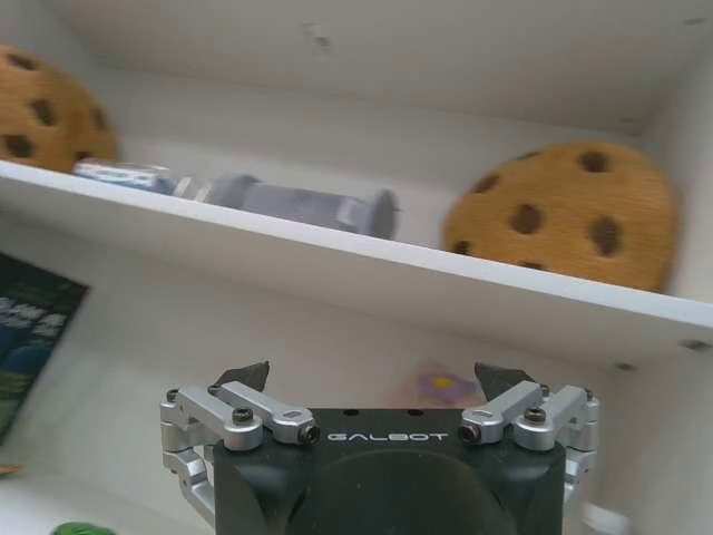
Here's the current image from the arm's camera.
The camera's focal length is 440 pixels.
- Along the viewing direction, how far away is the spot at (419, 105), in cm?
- about 61.3 cm
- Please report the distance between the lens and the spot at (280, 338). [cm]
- about 58.1 cm
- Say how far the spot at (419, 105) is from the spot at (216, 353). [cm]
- about 44.7 cm
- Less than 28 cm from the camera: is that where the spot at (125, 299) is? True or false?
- false
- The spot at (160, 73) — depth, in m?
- about 0.739 m
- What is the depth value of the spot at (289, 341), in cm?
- about 57.8 cm
